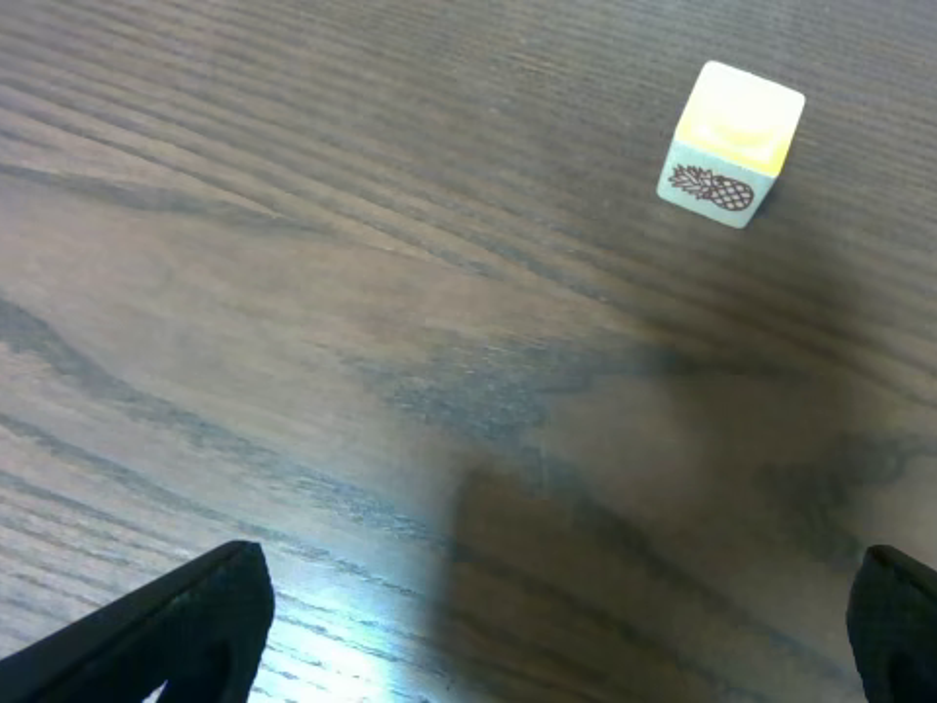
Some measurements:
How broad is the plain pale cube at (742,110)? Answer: 0.030 m
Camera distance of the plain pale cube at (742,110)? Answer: 0.171 m
